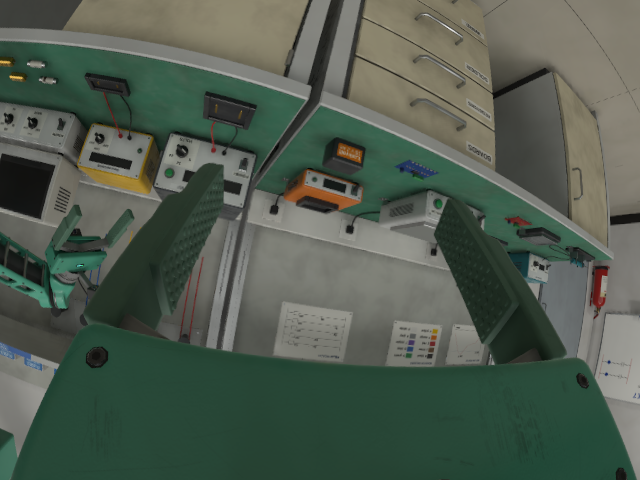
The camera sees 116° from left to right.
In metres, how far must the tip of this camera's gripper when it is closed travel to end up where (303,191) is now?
0.735

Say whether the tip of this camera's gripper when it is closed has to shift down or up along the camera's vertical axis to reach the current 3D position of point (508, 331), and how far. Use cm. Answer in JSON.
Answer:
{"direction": "down", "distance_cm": 4.9}

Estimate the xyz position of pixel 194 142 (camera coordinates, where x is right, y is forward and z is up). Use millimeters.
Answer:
(-312, 721, 243)

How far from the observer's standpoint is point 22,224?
82.3 cm

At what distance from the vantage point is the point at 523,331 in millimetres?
82

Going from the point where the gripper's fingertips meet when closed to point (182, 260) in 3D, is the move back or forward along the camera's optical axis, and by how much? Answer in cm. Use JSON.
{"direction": "back", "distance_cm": 4.9}

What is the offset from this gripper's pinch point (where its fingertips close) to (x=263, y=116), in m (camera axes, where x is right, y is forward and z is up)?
(-0.120, 0.449, 0.228)

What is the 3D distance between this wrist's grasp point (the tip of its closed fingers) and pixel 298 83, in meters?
0.446

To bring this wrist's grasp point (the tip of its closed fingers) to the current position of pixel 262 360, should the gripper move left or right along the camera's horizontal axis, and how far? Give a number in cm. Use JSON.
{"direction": "left", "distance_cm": 1.7}

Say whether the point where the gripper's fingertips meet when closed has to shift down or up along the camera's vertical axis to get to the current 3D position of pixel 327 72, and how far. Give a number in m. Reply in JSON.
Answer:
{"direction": "up", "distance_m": 0.304}

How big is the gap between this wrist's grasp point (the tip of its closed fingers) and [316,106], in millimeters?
450

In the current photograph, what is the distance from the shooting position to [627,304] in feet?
6.419

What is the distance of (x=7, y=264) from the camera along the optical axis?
343mm

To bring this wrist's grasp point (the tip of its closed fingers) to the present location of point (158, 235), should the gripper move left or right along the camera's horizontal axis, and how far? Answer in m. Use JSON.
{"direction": "left", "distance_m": 0.055}

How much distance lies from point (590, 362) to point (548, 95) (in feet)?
9.102

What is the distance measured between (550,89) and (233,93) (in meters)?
1.301

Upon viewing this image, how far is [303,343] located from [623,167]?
2.427 meters

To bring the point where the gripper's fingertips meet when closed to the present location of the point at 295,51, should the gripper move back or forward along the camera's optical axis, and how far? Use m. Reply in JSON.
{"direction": "forward", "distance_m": 0.387}

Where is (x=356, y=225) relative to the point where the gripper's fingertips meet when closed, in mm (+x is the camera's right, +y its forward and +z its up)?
(141, 1140, 41)

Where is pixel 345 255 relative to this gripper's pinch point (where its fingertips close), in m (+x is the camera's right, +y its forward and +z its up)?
(0.096, 1.145, -0.081)
